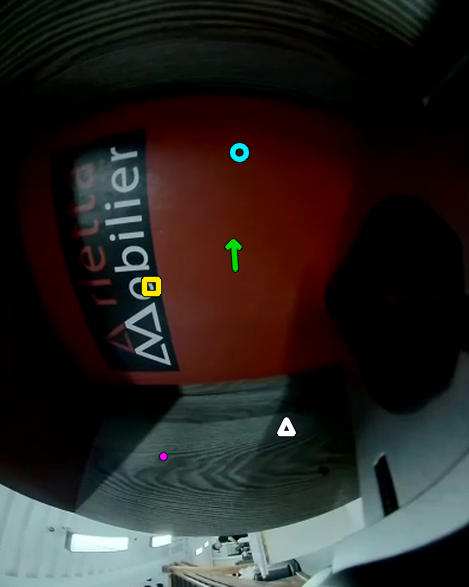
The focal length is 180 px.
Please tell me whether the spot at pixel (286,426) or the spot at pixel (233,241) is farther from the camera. the spot at pixel (286,426)
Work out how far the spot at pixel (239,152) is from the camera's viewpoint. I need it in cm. about 6.6 centimeters
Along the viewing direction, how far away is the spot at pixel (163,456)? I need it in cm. about 11.6 centimeters
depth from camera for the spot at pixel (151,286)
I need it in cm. about 8.8 centimeters
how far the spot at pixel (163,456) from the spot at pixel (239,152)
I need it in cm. about 21.7 centimeters
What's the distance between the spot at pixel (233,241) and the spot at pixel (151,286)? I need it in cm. about 4.7 centimeters
